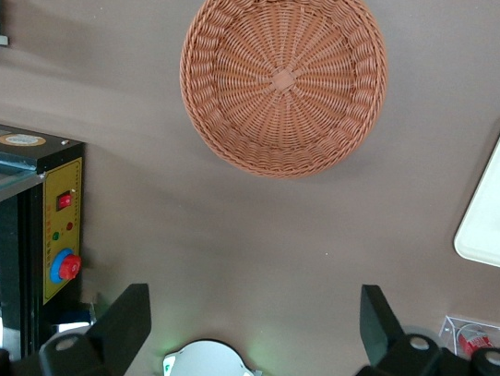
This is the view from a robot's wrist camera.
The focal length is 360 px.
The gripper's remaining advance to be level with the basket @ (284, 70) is 41 centimeters.
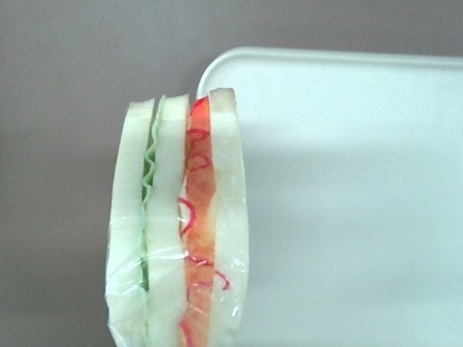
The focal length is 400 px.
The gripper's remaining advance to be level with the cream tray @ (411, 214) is 17 centimeters.
